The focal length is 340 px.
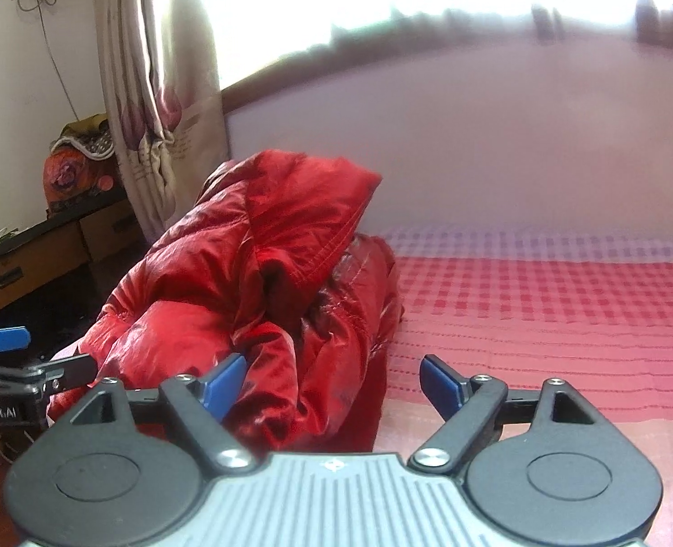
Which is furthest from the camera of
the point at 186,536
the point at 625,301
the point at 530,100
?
the point at 530,100

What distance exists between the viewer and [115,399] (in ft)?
0.23

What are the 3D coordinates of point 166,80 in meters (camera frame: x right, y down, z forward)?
(-0.409, -0.471, 0.640)

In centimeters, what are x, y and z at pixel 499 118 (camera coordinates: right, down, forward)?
(23.4, -22.7, 41.1)

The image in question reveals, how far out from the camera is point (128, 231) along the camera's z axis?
2.856 feet

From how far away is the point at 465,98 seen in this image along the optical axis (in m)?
0.43

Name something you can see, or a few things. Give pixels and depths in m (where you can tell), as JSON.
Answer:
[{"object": "wooden cabinet", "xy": [36, 257]}, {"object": "jacket", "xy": [256, 284]}, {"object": "lilac wall", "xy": [472, 158], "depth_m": 0.461}]

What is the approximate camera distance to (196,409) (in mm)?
72

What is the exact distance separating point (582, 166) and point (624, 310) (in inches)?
8.43

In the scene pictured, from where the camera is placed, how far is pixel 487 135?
43.2 centimetres

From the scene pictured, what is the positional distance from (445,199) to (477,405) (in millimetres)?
484

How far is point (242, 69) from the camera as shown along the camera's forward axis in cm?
65.4

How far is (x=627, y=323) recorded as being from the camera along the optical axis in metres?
0.25

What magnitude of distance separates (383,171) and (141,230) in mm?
721

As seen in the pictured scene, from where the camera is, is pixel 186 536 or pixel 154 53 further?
pixel 154 53

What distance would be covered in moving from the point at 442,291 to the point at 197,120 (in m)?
0.68

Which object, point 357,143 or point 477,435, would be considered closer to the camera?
point 477,435

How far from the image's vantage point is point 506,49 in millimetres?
359
